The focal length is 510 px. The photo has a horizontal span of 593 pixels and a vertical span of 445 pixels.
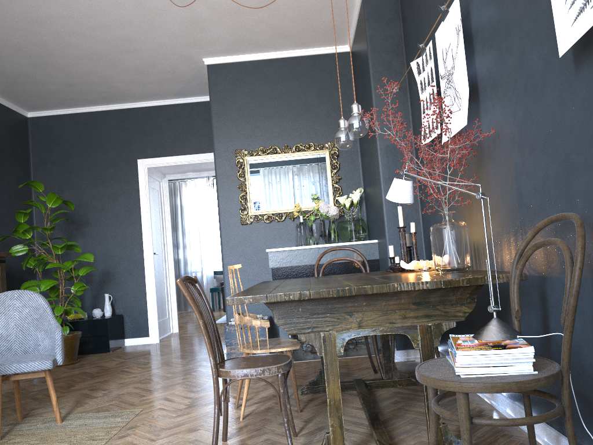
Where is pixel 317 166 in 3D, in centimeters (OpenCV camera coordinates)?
(21, -65, 521)

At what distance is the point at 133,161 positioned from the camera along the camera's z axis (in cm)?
643

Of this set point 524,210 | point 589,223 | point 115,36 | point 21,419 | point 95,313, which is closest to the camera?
point 589,223

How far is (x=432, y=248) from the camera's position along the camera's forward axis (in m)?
2.48

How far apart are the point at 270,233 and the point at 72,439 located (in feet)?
9.38

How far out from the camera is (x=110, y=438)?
2.68 metres

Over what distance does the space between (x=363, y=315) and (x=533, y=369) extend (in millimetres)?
690

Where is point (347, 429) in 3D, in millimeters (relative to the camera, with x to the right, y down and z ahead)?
(251, 971, 2516)

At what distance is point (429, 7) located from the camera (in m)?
3.35

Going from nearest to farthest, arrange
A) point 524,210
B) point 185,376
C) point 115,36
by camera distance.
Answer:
1. point 524,210
2. point 185,376
3. point 115,36

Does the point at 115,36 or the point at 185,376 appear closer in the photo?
the point at 185,376

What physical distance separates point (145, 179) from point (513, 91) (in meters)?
5.05

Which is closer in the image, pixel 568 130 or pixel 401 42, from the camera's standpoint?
pixel 568 130

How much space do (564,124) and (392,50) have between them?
2.62 metres

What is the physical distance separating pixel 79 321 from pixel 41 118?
2.66 metres

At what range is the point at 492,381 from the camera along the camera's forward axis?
4.79ft

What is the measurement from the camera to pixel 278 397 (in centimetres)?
221

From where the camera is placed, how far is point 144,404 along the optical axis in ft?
10.9

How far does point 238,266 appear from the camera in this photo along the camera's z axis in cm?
288

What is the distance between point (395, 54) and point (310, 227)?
175 cm

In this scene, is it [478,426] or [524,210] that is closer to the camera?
[524,210]

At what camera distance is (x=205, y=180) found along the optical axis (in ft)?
36.0

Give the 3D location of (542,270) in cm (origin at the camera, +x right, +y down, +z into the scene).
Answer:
(99, 16, 206)
